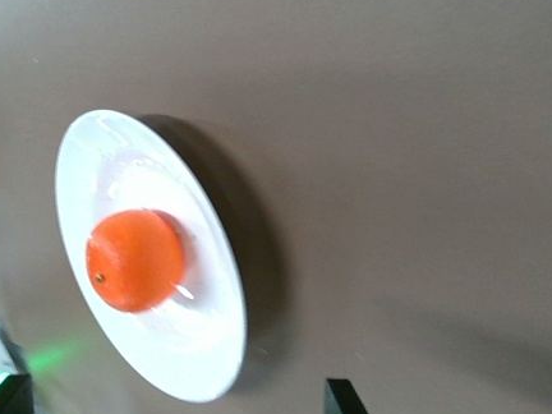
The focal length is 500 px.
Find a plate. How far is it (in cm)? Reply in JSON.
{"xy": [184, 344], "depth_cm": 38.1}
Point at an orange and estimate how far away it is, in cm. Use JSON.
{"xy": [133, 245], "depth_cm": 32.8}
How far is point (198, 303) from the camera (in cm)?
36.4
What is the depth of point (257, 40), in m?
0.262
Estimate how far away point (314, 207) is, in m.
0.269
